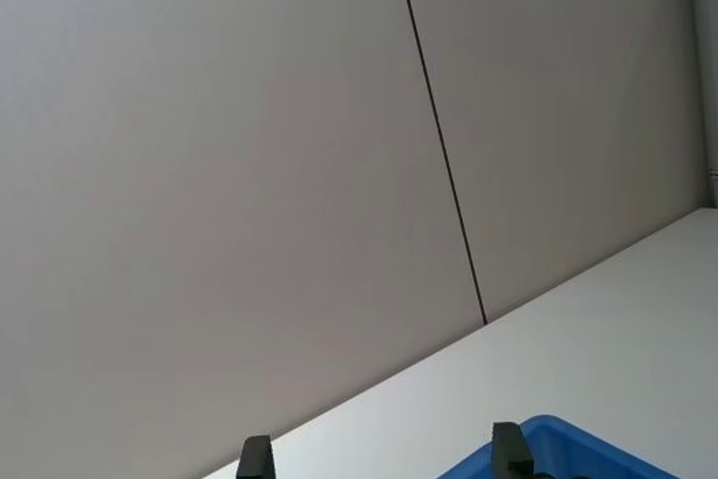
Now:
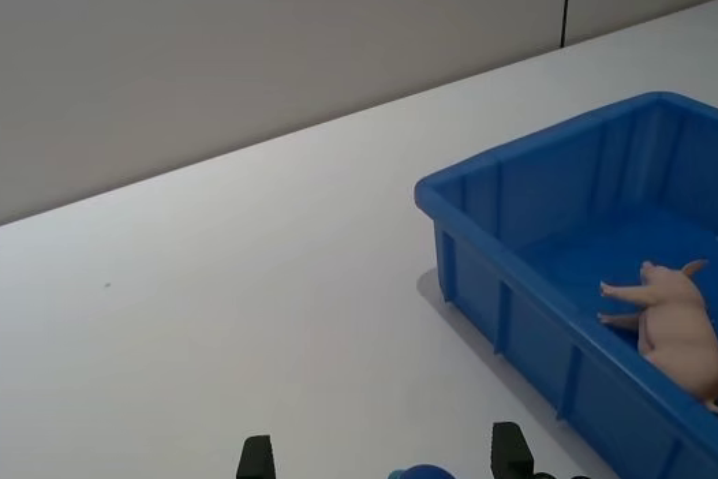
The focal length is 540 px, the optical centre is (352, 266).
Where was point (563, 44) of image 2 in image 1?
[485, 320]
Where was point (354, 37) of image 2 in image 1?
[295, 361]
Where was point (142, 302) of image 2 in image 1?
out of view
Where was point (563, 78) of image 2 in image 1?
[488, 360]
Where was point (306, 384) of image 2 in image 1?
out of view
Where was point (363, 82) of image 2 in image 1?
[311, 394]
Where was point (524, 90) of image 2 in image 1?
[455, 379]
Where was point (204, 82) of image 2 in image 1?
[162, 428]
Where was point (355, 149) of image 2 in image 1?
[306, 470]
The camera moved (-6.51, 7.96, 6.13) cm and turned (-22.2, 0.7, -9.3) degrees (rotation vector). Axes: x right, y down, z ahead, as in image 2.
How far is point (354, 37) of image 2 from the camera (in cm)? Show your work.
Same point in image 1: (295, 361)
Lens distortion: small
With the camera's turn undone = (295, 361) rotated by (22.2, -0.7, 9.3) degrees = (290, 139)
Shift in y = 139 − 37 = 102 px
Pixels from centre = 139 − 266 = -127 px
Depth = (focal length × move down − pixels from centre × move ahead) ÷ shift = (540 × 7.96 − (-127) × 6.13) ÷ 102 = (4298.4 − (-778.51)) ÷ 102 = 5076.91 ÷ 102 = 49.8 cm
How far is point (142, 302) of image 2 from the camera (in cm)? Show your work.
Same point in image 1: out of view, so can't triangulate
Depth ≈ 34.3 cm
